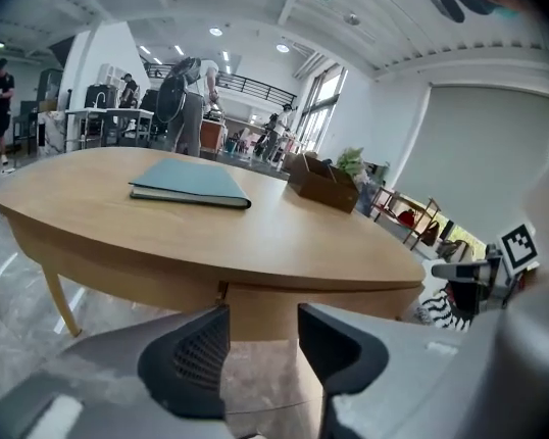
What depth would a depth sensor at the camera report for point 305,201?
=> Around 0.383 m.
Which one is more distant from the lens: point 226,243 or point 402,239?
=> Point 402,239 sits farther back.
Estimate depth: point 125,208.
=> Looks like 0.111 m.
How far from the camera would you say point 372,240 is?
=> Maybe 0.295 m.
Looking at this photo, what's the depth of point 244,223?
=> About 0.169 m from the camera.
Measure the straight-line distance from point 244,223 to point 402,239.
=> Around 1.943 m, point to point.
